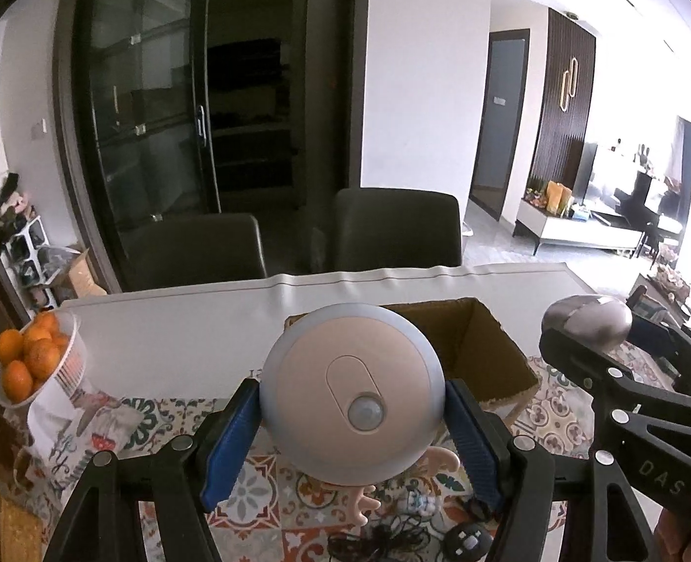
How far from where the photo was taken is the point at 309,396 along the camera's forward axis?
91 millimetres

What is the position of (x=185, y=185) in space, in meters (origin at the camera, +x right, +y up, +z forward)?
(-0.826, 0.508, 1.355)

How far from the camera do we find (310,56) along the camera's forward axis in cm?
117.3

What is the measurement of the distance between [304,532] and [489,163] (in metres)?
3.922

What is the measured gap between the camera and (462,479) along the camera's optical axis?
297mm

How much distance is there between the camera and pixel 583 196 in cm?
237.3

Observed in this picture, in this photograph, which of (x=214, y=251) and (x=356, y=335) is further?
(x=214, y=251)

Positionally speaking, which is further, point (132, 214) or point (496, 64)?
point (496, 64)

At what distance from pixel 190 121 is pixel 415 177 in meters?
1.145

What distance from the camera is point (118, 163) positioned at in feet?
3.863

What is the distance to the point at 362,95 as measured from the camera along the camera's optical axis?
45.00 inches

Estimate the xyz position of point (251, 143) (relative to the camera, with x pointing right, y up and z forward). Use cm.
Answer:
(-95.2, 140.5, 275.5)

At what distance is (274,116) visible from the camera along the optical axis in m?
2.618

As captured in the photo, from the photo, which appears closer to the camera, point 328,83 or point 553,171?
point 328,83

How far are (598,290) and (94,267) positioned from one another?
367.6 cm

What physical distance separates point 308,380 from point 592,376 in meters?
0.113

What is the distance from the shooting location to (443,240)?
0.829 meters

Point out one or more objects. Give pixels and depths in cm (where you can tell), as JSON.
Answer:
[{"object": "tangled cable", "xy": [375, 544]}, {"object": "round black disc", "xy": [469, 544], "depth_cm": 20.6}, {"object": "round lamp", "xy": [353, 394], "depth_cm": 9.1}, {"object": "box", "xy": [484, 350], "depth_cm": 33.4}]
